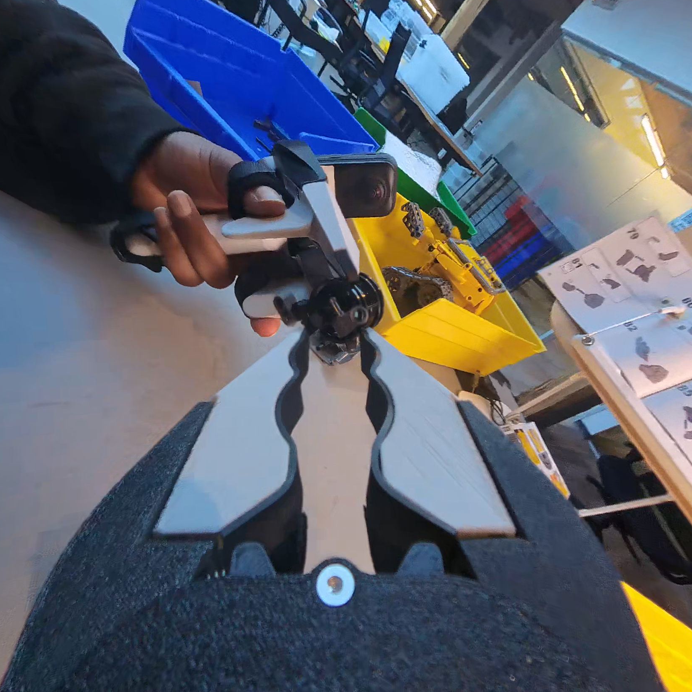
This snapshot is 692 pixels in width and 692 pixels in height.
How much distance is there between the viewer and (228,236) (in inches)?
6.75

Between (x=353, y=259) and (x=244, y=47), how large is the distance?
1.729ft

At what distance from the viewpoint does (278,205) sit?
178mm

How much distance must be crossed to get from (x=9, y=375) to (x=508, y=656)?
232 millimetres

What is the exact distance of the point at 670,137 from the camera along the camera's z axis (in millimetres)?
3716

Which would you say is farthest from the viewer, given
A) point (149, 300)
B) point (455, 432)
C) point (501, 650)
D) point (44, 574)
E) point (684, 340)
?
point (684, 340)

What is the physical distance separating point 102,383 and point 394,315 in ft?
0.89

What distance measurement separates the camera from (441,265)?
45.8 centimetres

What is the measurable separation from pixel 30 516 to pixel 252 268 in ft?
0.56

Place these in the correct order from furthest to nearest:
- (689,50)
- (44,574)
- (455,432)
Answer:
(689,50), (44,574), (455,432)

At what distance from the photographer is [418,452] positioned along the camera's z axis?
78 millimetres

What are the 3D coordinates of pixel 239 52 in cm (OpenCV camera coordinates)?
(-14.8, -40.5, 49.5)

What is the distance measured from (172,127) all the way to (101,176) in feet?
0.20

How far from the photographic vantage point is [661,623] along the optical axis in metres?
0.26

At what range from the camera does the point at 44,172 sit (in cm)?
24.0

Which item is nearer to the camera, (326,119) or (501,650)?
(501,650)

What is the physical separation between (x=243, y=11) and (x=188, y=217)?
311.2 centimetres

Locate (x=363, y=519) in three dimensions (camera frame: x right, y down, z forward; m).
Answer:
(0.014, 0.135, 0.254)

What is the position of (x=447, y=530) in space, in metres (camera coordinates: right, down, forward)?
(0.019, 0.035, 0.061)

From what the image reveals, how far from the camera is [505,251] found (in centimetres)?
498.5

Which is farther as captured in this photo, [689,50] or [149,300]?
[689,50]

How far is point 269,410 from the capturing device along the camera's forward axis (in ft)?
0.29
